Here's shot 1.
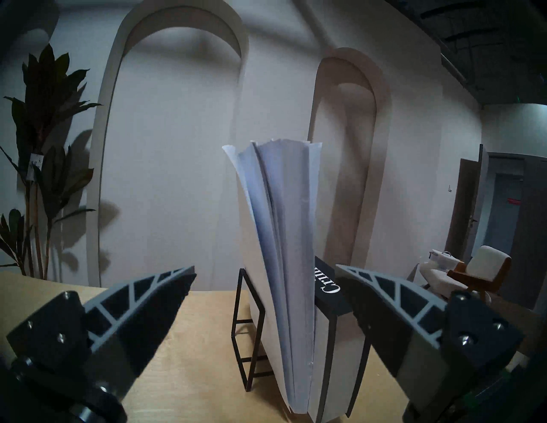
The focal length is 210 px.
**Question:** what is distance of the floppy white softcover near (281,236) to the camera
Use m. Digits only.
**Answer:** 0.15

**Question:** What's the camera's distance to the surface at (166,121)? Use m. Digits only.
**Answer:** 1.26

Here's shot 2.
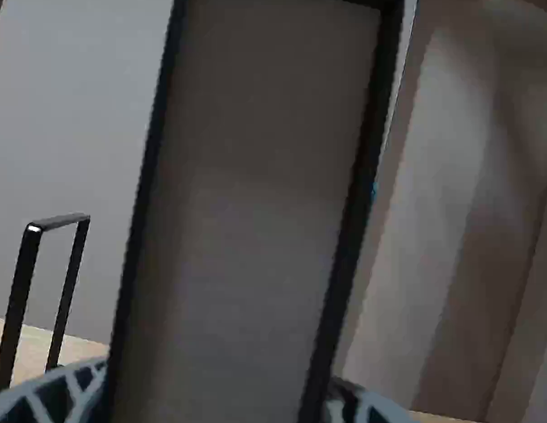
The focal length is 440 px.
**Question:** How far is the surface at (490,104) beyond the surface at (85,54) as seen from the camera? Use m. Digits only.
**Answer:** 0.32

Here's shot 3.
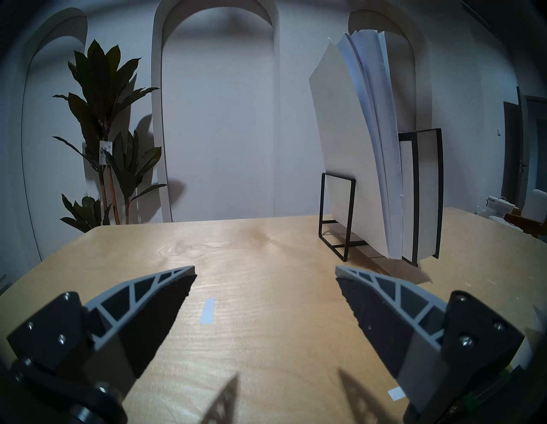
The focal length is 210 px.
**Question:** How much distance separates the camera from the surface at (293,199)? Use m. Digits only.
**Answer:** 1.46

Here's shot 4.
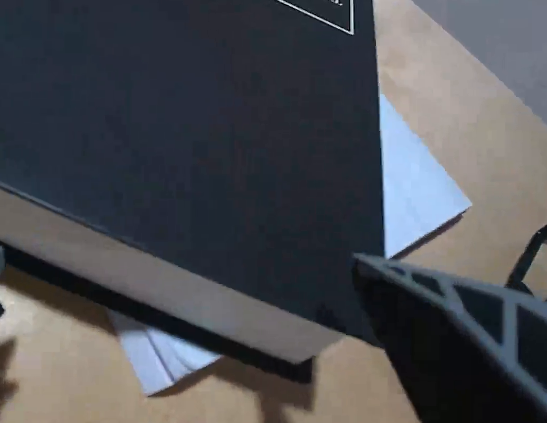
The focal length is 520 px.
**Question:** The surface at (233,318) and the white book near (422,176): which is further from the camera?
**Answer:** white book near (422,176)

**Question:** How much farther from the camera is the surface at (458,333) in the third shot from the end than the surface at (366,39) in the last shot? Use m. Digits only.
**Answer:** 1.42

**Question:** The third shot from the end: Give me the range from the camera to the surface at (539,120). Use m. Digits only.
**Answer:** 1.72

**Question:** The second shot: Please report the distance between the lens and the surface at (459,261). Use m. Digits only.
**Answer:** 1.65

